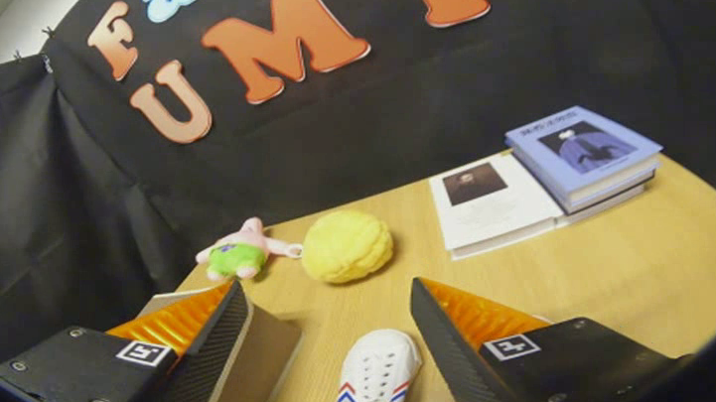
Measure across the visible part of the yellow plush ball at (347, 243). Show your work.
Physical size ≈ 13.9 cm
Edge pixels: (301, 258), (388, 232)
Size in pixels = √((388 − 301)² + (258 − 232)²) = 91 px
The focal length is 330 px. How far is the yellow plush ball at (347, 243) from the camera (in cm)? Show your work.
Distance = focal length × physical size / size in pixels = 330 × 13.9 / 91 = 50.4 cm
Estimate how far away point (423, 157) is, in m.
0.80
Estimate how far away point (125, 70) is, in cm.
84.8
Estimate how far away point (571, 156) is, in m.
0.35
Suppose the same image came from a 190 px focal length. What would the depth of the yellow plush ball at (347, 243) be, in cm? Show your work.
Distance = focal length × physical size / size in pixels = 190 × 13.9 / 91 = 29.0 cm
